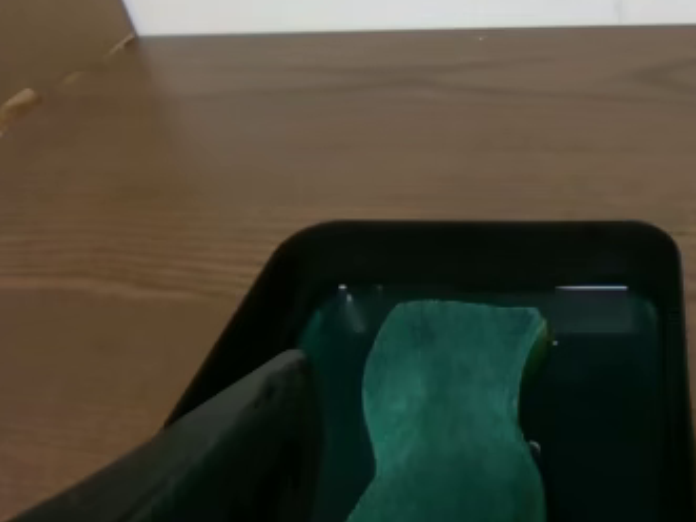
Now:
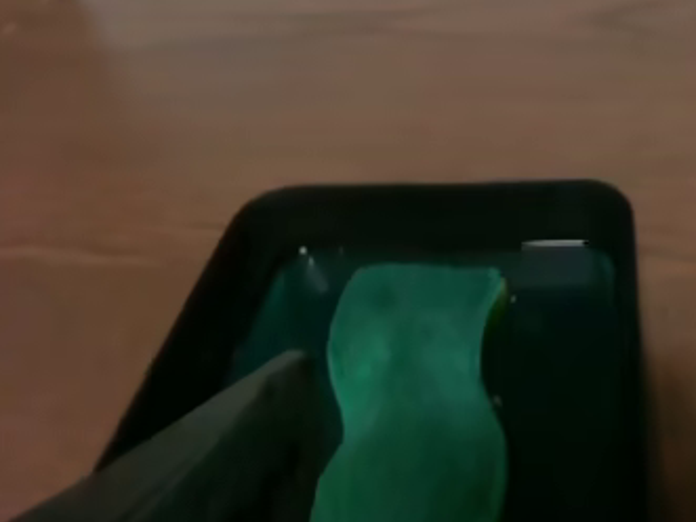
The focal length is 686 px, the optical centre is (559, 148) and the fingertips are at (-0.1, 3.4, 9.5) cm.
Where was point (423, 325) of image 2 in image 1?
[460, 362]
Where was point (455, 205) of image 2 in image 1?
[496, 245]
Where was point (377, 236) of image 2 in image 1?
[416, 276]
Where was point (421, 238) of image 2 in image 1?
[460, 280]
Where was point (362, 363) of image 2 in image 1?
[397, 399]
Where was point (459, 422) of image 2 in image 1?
[495, 462]
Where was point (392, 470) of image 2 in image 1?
[423, 509]
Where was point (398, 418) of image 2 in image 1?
[431, 456]
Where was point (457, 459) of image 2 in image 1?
[493, 501]
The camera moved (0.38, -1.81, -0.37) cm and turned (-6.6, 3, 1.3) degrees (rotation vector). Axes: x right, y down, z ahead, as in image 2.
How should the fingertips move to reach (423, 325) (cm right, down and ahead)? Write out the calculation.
Same point in image 1: (460, 362)
Lens distortion: small
Without the rotation = (460, 362) rotated by (6.6, -3, -1.3) degrees = (430, 282)
Parallax in y = 282 - 325 = -43 px
Pixels from centre = 282 - 148 = 134 px
Depth = (focal length * move down - pixels from centre * move ahead) / parallax = (686 * (-1.81) - 134 * (-0.37)) / (-43) = (-1241.66 - (-49.58)) / (-43) = -1192.08 / (-43) = 27.7 cm
Right of the camera = (x - centre x) * depth / focal length = (423 - 559) * 27.7 / 686 = -5.5 cm
Down from the camera = (y - centre y) * depth / focal length = (325 - 148) * 27.7 / 686 = 7.1 cm
Offset = (right, down, depth) - fingertips = (-5.5, 7.1, 27.7) - (-0.1, 3.4, 9.5) = (-5.4, 3.7, 18.2) cm
Between the fingers? no
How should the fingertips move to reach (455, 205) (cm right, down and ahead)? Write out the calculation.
Same point in image 1: (496, 245)
Lens distortion: small
Without the rotation = (496, 245) rotated by (6.6, -3, -1.3) degrees = (462, 167)
Parallax in y = 167 - 205 = -38 px
Pixels from centre = 167 - 148 = 19 px
Depth = (focal length * move down - pixels from centre * move ahead) / parallax = (686 * (-1.81) - 19 * (-0.37)) / (-38) = (-1241.66 - (-7.03)) / (-38) = -1234.63 / (-38) = 32.5 cm
Right of the camera = (x - centre x) * depth / focal length = (455 - 559) * 32.5 / 686 = -4.9 cm
Down from the camera = (y - centre y) * depth / focal length = (205 - 148) * 32.5 / 686 = 2.7 cm
Offset = (right, down, depth) - fingertips = (-4.9, 2.7, 32.5) - (-0.1, 3.4, 9.5) = (-4.8, -0.7, 23.0) cm
Between the fingers? no
